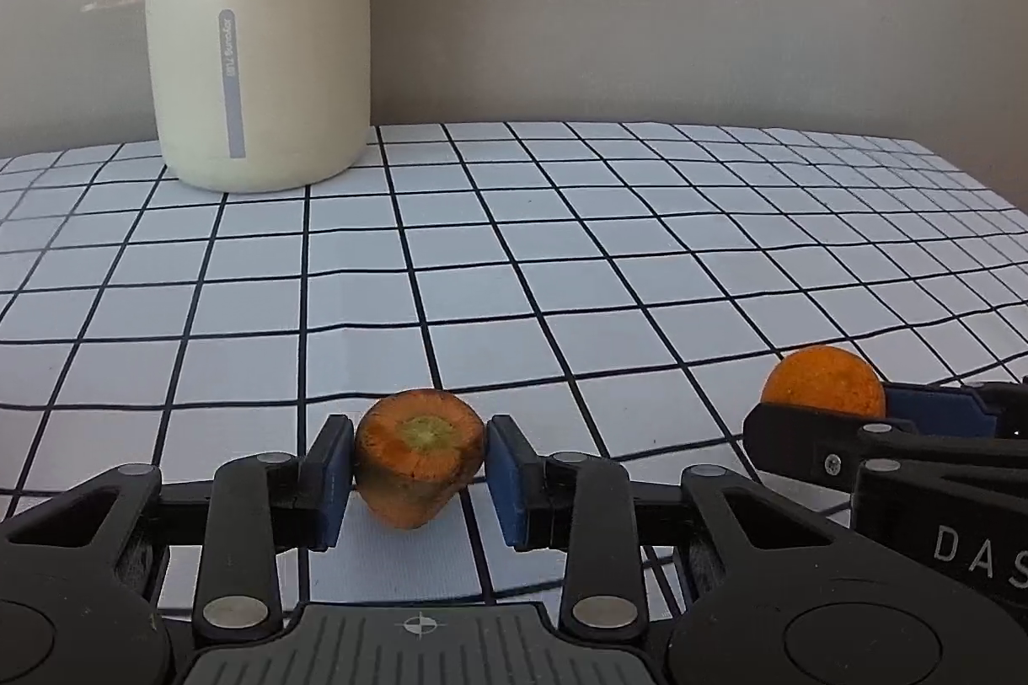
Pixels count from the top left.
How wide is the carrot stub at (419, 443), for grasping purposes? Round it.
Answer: About 0.03 m
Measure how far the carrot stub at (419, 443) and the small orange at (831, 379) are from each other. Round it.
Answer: About 0.11 m
